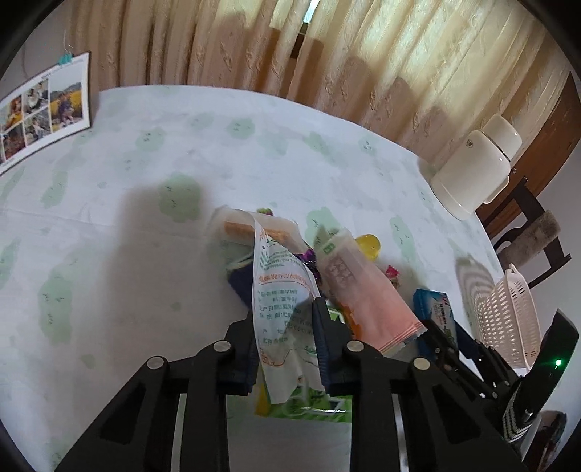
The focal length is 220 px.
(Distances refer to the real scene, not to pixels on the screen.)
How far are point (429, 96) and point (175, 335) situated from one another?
1.020m

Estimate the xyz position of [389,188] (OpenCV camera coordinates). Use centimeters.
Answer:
(16.2, -9.4, 33.0)

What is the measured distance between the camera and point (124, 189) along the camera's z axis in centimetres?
18.6

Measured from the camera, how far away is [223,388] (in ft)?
0.208

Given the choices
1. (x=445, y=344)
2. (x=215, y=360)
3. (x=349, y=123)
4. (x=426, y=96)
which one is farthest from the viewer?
(x=426, y=96)

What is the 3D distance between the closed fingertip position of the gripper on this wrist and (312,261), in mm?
61

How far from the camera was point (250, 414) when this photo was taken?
0.121m

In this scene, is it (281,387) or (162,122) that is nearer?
(281,387)

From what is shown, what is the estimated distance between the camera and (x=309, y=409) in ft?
0.326

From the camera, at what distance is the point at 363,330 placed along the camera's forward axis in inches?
5.32

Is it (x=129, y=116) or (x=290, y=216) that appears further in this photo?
(x=129, y=116)

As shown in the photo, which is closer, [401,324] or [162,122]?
[401,324]

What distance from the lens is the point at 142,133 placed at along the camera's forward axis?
239mm

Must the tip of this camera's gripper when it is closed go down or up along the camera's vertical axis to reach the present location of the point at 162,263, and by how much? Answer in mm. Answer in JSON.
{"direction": "up", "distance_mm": 21}

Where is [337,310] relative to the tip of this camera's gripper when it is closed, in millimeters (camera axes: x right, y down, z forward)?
(36, 12, 26)

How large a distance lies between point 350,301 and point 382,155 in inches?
14.14

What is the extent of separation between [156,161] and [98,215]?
0.319ft

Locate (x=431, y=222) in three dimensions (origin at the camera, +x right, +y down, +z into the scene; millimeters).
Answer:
(242, -40, 325)

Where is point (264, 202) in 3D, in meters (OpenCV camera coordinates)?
(-0.026, -0.046, 0.230)

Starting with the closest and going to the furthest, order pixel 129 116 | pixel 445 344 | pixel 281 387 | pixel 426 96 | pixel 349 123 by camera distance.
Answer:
pixel 281 387
pixel 445 344
pixel 129 116
pixel 349 123
pixel 426 96

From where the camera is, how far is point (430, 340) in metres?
0.160

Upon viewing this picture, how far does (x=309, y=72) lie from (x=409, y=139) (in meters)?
0.503

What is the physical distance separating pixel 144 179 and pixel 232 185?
0.102 metres

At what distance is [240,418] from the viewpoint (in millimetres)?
117

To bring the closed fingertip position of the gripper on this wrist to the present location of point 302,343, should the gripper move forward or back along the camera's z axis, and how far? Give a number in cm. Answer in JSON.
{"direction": "back", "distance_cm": 2.4}

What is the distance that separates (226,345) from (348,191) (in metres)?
0.258

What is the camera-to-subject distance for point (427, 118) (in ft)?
2.495
